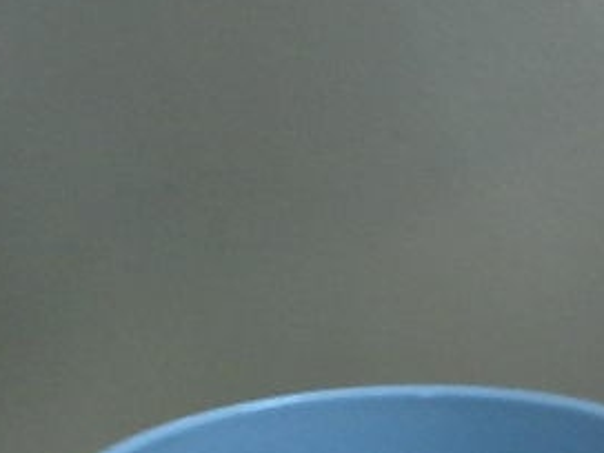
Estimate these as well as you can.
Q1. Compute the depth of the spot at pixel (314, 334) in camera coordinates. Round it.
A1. 9 inches

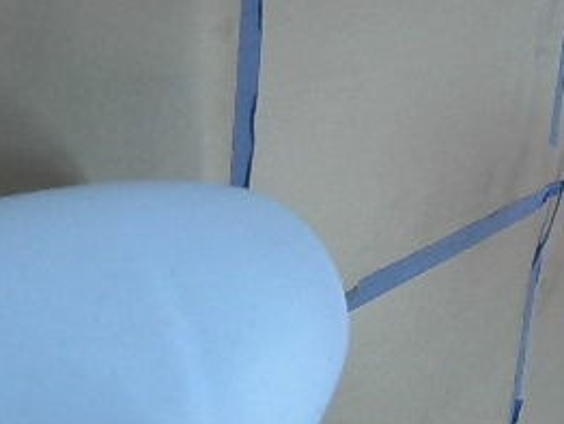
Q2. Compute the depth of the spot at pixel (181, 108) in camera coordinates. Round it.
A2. 9 inches

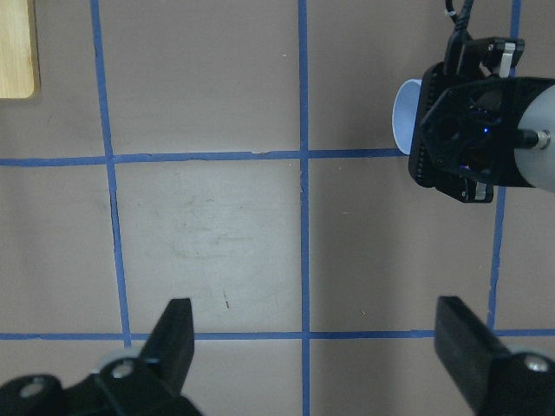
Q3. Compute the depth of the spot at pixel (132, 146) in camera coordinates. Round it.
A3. 19 inches

